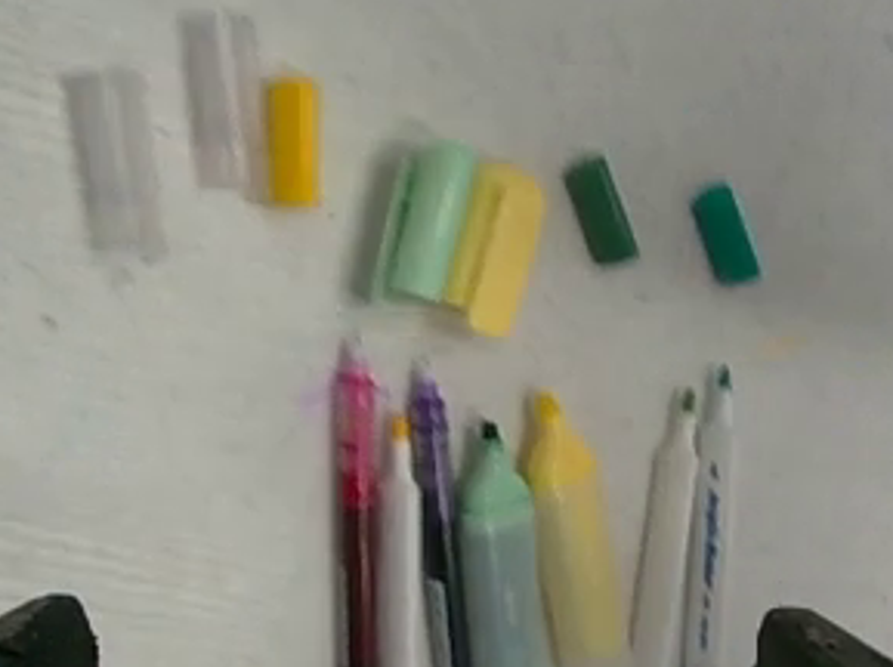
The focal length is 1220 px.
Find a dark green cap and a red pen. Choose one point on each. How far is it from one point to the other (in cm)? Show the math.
Dark green cap: at (591, 189), depth ~ 34.5 cm
Red pen: at (356, 662), depth ~ 34.0 cm
Difference in the image plane ~ 14.9 cm
Depth difference = 34.5 - 34.0 = 0.5 cm
Straight-line distance = sqrt(difference in the image plane**2 + depth difference**2) = sqrt(14.9**2 + 0.5**2) = 14.9 cm
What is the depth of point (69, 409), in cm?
29.0
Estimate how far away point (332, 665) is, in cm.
34.4
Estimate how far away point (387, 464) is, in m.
0.333
